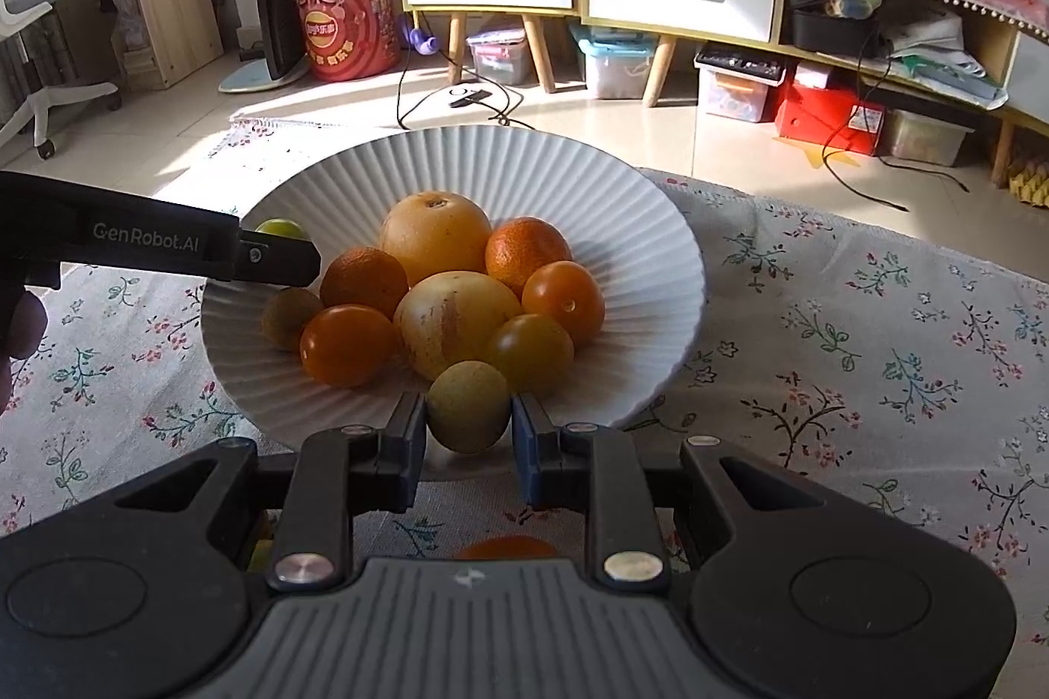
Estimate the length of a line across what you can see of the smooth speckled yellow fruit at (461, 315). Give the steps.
Real size: about 4.3 cm
Edge pixels: (403, 343), (511, 293)
Apparent size = sqrt((511 - 403)^2 + (343 - 293)^2) = 119 px
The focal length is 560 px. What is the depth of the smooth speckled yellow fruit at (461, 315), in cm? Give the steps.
Distance = focal length * real size / apparent size = 560 * 4.3 / 119 = 20.2 cm
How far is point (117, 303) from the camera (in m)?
0.270
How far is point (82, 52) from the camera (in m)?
1.518
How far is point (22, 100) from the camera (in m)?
1.395
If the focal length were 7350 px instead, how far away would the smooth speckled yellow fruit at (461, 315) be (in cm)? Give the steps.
Distance = focal length * real size / apparent size = 7350 * 4.3 / 119 = 265.6 cm
